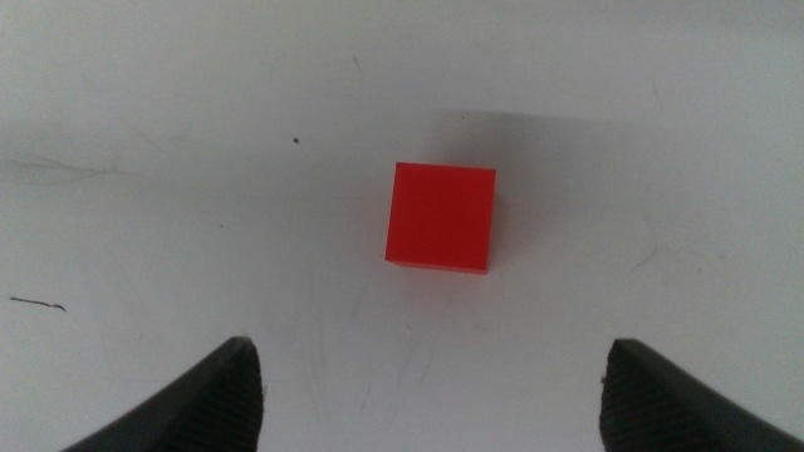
The red cube is roughly 4.9 cm across.
The estimated depth of the red cube from the camera is 28.0 cm.
